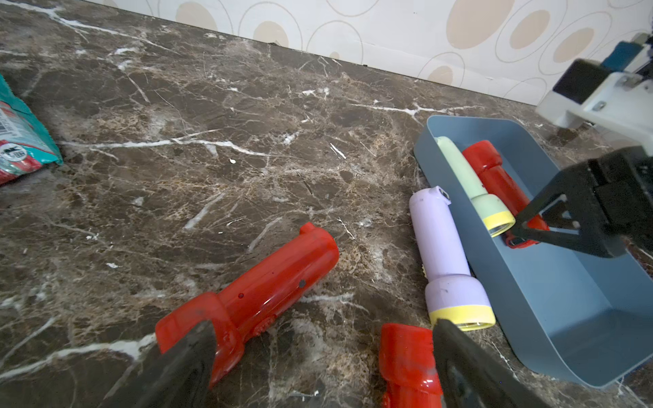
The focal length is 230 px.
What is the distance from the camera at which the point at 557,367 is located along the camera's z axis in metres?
0.17

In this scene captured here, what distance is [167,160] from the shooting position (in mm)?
213

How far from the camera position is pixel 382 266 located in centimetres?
21.6

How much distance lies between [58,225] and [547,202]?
39.2 cm

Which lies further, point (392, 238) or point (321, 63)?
point (321, 63)

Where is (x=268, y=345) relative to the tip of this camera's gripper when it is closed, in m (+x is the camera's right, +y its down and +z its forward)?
(-0.039, 0.045, 0.068)

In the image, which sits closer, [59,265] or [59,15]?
[59,265]

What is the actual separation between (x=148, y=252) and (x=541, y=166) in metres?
0.47

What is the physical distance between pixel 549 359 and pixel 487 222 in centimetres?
10.7

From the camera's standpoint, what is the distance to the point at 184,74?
27.3cm

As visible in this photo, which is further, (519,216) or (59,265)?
(519,216)

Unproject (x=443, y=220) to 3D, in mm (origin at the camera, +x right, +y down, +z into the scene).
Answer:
(115, 16, 221)

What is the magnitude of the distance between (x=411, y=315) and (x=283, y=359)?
0.370 ft

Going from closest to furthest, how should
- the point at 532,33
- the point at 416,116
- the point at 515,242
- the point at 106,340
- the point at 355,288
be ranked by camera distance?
the point at 106,340
the point at 355,288
the point at 515,242
the point at 416,116
the point at 532,33

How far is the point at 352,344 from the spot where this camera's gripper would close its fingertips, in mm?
100

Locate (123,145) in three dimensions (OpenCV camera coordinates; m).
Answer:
(-0.183, -0.049, 0.209)

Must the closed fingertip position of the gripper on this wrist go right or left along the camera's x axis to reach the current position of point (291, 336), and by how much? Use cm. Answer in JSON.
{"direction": "left", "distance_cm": 2.4}

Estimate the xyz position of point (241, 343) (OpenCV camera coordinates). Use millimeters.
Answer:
(-48, 77, 134)

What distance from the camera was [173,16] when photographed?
343 millimetres

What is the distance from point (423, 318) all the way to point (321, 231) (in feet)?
0.39

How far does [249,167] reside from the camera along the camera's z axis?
232mm

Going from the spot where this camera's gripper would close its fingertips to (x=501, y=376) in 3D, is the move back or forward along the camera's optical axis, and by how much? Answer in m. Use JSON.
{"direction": "back", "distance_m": 0.030}

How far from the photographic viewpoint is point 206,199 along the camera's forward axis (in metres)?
0.20

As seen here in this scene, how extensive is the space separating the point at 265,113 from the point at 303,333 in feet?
0.74

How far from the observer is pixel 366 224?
23.5 cm

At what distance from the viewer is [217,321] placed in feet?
0.42

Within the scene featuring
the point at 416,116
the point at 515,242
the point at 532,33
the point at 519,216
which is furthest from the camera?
the point at 532,33
